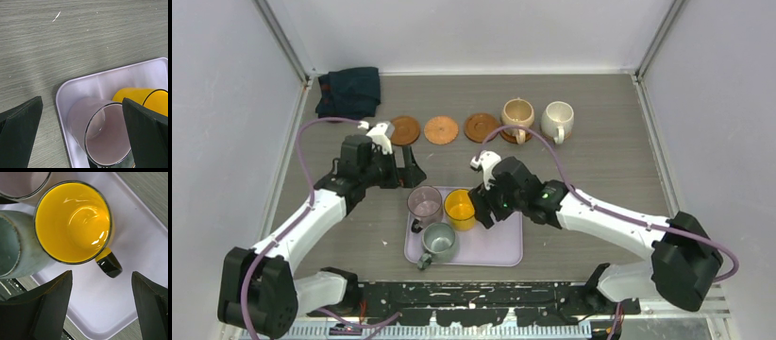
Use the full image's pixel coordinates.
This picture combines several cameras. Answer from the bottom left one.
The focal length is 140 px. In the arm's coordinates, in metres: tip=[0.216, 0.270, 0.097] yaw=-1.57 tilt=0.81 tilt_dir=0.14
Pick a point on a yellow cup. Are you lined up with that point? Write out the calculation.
Yellow cup: pixel (72, 221)
Spot straight below the gripper: (102, 273)
Gap right in the image ~ -0.054 m
Gap up in the image ~ 0.068 m
Image right, in the arm's axes = (cos(yaw), sin(yaw)) = (cos(-1.57), sin(-1.57)) = (0.001, -1.000)
Image up, in the arm's axes = (-sin(yaw), cos(yaw)) = (1.000, 0.001)
Move = gap right * image right + gap up * image up = -0.054 * (0.001, -1.000) + 0.068 * (1.000, 0.001) = (0.068, 0.054) m
Target = tip + move = (0.216, 0.270) + (0.068, 0.054) = (0.284, 0.324) m
Length of the move = sqrt(0.068**2 + 0.054**2) = 0.087 m
Lined up (within 0.02 m)? 0.087 >= 0.02, so no
